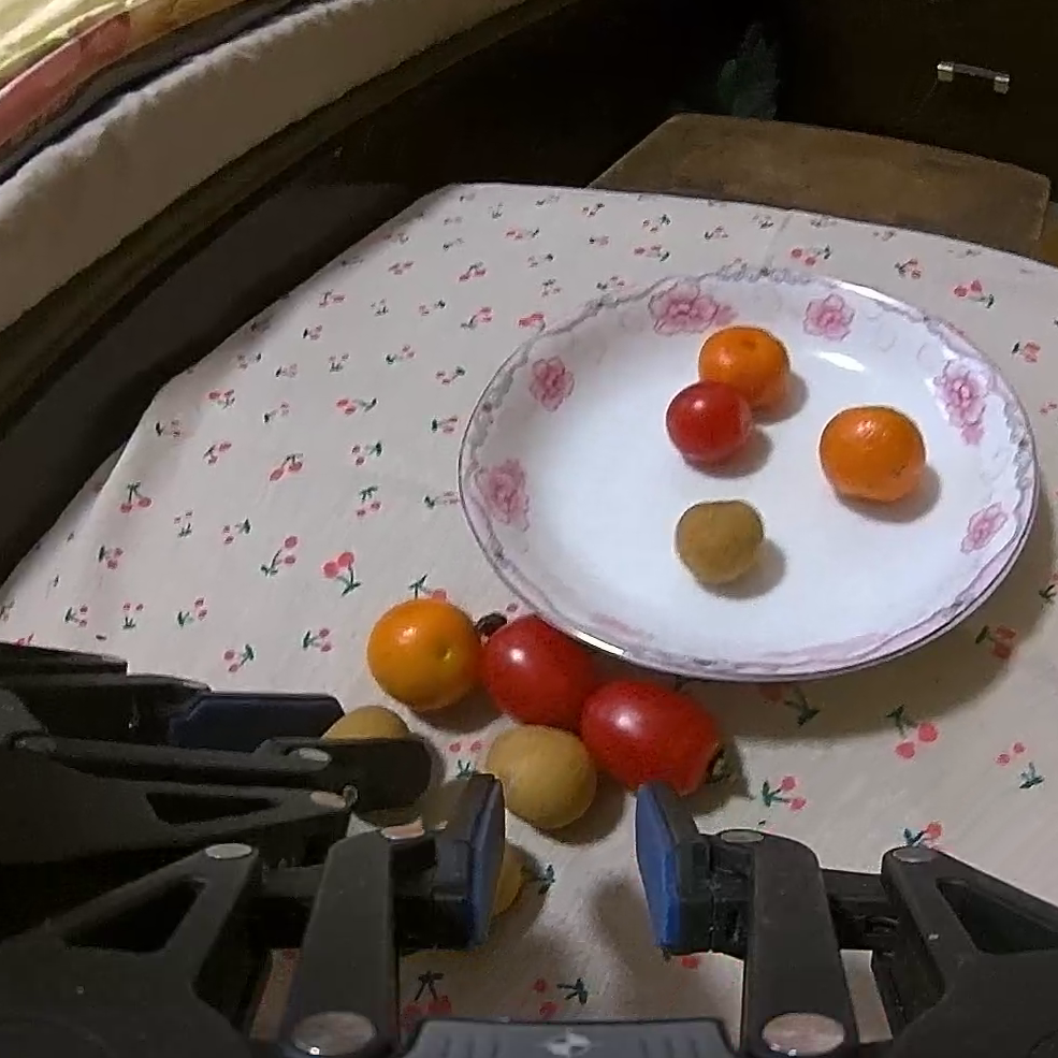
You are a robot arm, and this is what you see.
Drawing a vertical line through the dark drawer chest, how many of the red tomato @ <640, 729> and the dark drawer chest lie strictly to its left in the picture: one or none? Return JSON.
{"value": "one"}

Turning the photo upside down by spinning it 180 degrees, on which side would the dark drawer chest appear, left or right? Return JSON.
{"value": "left"}

To drag a selection box from the center of the dark drawer chest to the center of the red tomato @ <640, 729> in top-origin pixel coordinates, would the y displacement be negative or positive? Return JSON.
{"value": "positive"}

Applying a synthetic depth-of-field filter focused right near the lens, which would lose less detail, the dark drawer chest or the red tomato @ <640, 729>? Return JSON.
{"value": "the red tomato"}

